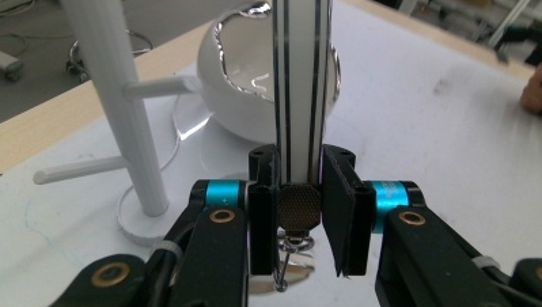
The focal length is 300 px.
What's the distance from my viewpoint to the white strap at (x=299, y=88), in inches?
3.3in
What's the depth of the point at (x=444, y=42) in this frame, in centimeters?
58.8cm
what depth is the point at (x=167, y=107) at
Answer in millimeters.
310mm
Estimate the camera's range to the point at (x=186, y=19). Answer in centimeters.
166.9cm
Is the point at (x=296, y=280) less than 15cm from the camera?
nope
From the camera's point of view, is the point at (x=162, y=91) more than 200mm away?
nope
